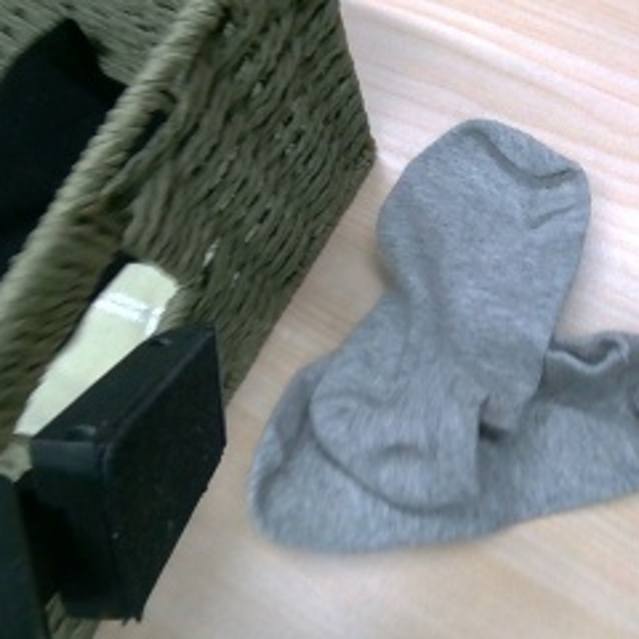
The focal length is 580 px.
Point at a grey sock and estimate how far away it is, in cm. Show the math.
Pixel: (459, 360)
Edge pixels: (384, 497), (521, 131)
Size in pixels = √((521 − 384)² + (497 − 131)²) = 391 px
True size ≈ 14.8 cm
Depth = focal length × true size ÷ size in pixels = 580 × 14.8 ÷ 391 = 22.0 cm
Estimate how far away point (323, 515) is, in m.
0.212
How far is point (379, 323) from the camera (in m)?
0.224
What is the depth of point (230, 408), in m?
0.224
